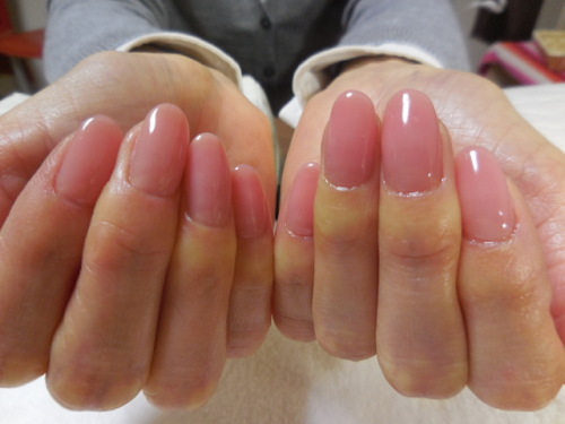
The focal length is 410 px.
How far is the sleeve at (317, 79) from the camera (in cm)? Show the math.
Opposite edges: (278, 116), (431, 54)
True size ≈ 8.6 cm
Apparent size = √((431 − 278)² + (116 − 54)²) = 165 px
Distance from the camera = focal length × true size / apparent size = 410 × 8.6 / 165 = 21.4 cm
